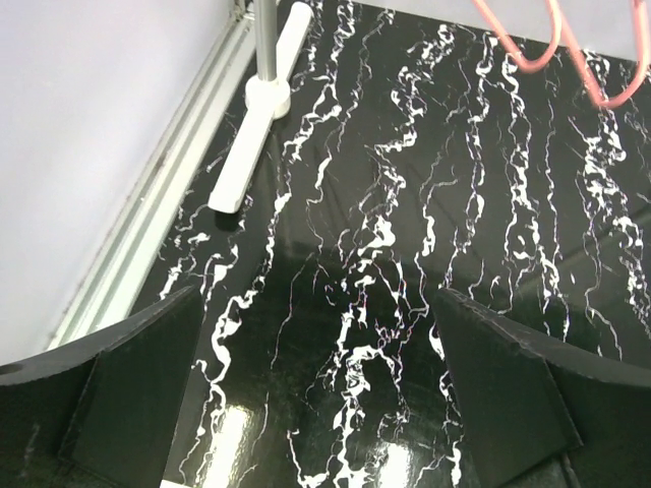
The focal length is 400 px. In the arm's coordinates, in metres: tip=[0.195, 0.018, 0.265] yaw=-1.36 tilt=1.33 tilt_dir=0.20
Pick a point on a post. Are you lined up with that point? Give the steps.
Post: at (265, 20)
Going straight down, the gripper lands at: (310, 387)
Gap right in the image ≈ -0.059 m
Gap up in the image ≈ 0.345 m
Image right, in the arm's axes = (cos(yaw), sin(yaw)) = (cos(-1.36), sin(-1.36)) = (0.209, -0.978)
Image up, in the arm's axes = (-sin(yaw), cos(yaw)) = (0.978, 0.209)
Move = gap right × image right + gap up × image up = -0.059 × (0.209, -0.978) + 0.345 × (0.978, 0.209) = (0.325, 0.130) m
New position = tip + move = (0.195, 0.018) + (0.325, 0.130) = (0.520, 0.148) m
Length of the move = √(0.325² + 0.130²) = 0.350 m
Lined up (within 0.02 m)? 0.350 ≥ 0.02, so no
